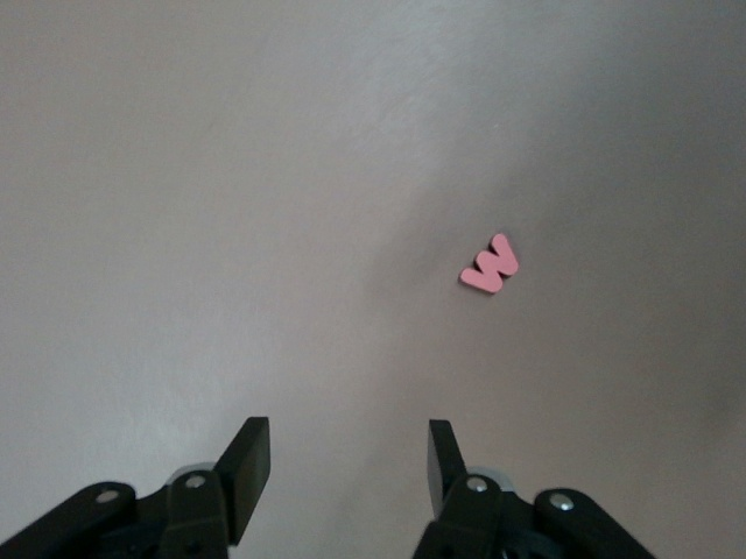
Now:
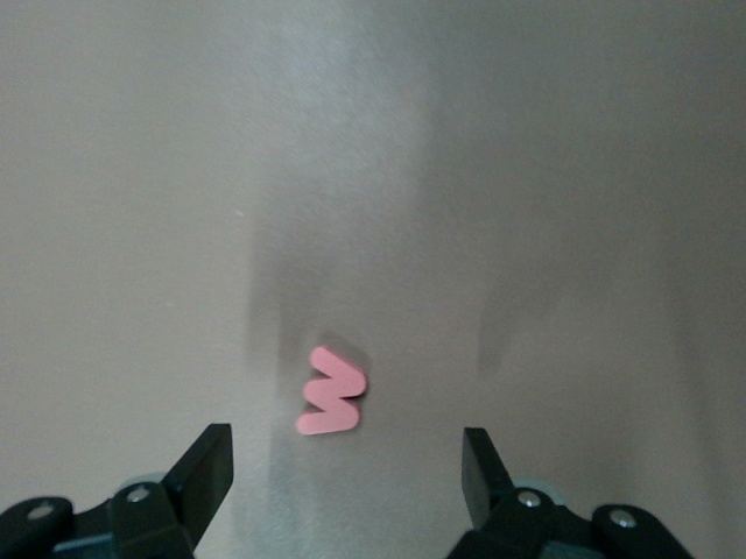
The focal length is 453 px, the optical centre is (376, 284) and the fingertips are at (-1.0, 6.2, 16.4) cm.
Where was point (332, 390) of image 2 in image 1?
[495, 263]
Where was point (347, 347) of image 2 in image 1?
[513, 242]
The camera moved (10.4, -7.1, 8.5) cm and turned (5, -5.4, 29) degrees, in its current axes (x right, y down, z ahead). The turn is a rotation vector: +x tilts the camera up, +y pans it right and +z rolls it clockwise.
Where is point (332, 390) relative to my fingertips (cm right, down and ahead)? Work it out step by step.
Same point in image 1: (495, 263)
Lens distortion: small
With the camera's turn undone = (495, 263) rotated by (-5, 5.4, -29) degrees = (523, 234)
Shift in x = 523 - 332 = 191 px
Pixels from centre = 523 - 376 = 147 px
Depth = (focal length * move right - pixels from centre * move ahead) / shift = (453 * 10.4 - 147 * 8.5) / 191 = (4711.2 - 1249.5) / 191 = 3461.7 / 191 = 18.1 cm
Right of the camera = (x - centre x) * depth / focal length = (332 - 376) * 18.1 / 453 = -1.8 cm
Down from the camera = (y - centre y) * depth / focal length = (390 - 284) * 18.1 / 453 = 4.2 cm
Offset = (right, down, depth) - fingertips = (-1.8, 4.2, 18.1) - (-1.0, 6.2, 16.4) = (-0.8, -2.0, 1.7) cm
Between the fingers? no
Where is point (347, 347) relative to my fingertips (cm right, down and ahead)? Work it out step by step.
Same point in image 1: (513, 242)
Lens distortion: small
With the camera's turn undone = (513, 242) rotated by (-5, 5.4, -29) degrees = (529, 206)
Shift in x = 529 - 347 = 182 px
Pixels from centre = 529 - 376 = 153 px
Depth = (focal length * move right - pixels from centre * move ahead) / shift = (453 * 10.4 - 153 * 8.5) / 182 = (4711.2 - 1300.5) / 182 = 3410.7 / 182 = 18.7 cm
Right of the camera = (x - centre x) * depth / focal length = (347 - 376) * 18.7 / 453 = -1.2 cm
Down from the camera = (y - centre y) * depth / focal length = (347 - 284) * 18.7 / 453 = 2.6 cm
Offset = (right, down, depth) - fingertips = (-1.2, 2.6, 18.7) - (-1.0, 6.2, 16.4) = (-0.2, -3.6, 2.3) cm
Between the fingers? no
